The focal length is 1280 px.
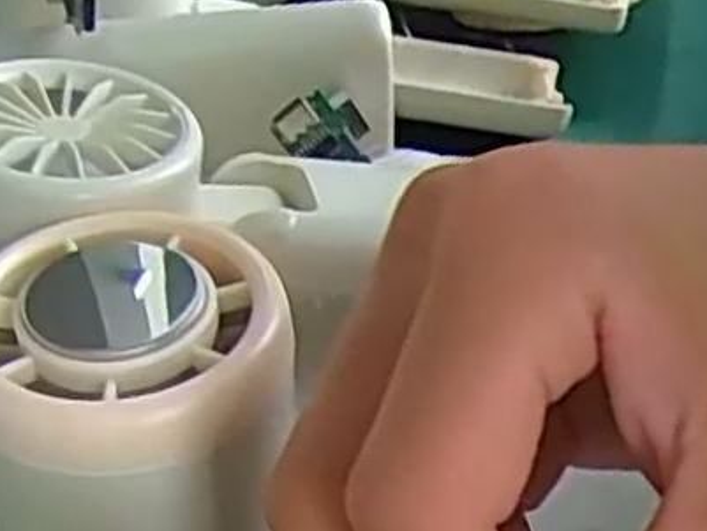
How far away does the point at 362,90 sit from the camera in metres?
0.307

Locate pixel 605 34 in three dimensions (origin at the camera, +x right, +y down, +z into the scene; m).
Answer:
(0.077, -0.071, 0.400)

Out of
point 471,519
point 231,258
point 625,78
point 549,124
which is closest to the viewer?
point 471,519

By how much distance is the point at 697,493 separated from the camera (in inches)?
6.21

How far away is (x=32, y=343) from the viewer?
0.647 feet

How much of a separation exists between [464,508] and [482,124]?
0.226 m

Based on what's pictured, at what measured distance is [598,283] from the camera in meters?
0.152

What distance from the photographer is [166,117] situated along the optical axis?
0.255 m

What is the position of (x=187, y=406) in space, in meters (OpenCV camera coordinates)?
(-0.025, 0.021, 0.190)

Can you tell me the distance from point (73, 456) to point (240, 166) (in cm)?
9.8

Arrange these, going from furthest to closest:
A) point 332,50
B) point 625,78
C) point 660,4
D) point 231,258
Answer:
1. point 660,4
2. point 625,78
3. point 332,50
4. point 231,258

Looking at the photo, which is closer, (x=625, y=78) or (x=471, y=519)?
(x=471, y=519)

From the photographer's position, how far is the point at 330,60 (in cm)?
30.7

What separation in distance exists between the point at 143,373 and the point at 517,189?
7.1 centimetres

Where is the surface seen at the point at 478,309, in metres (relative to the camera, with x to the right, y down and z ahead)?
(0.015, 0.005, 0.151)

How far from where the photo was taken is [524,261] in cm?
15.2

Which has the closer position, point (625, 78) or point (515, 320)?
point (515, 320)

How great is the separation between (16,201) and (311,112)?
0.084m

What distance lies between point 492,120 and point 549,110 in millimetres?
16

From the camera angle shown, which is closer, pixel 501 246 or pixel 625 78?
pixel 501 246

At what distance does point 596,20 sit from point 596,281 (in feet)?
0.850

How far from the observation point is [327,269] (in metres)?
0.259

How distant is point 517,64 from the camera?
38.6 centimetres
